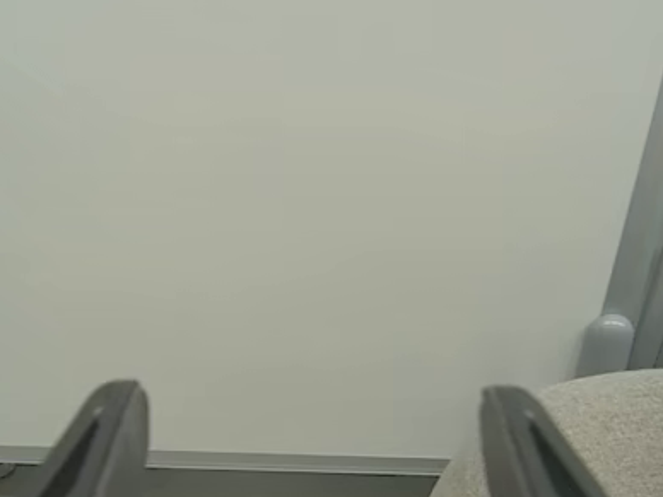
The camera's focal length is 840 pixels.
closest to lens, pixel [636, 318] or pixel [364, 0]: Pixel [364, 0].
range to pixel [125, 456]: 9.6 centimetres.
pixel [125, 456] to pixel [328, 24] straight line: 53.5 centimetres.
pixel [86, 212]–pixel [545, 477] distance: 59.8 centimetres.
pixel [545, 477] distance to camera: 8.9 centimetres.
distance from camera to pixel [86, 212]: 64.5 centimetres.
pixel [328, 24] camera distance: 60.0 centimetres.
